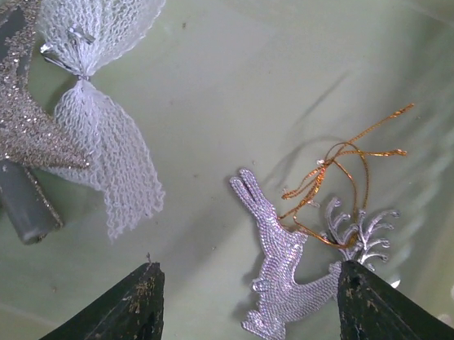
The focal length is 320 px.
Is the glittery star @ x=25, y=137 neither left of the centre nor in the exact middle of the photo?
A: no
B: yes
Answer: A
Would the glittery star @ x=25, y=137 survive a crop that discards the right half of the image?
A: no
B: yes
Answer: B
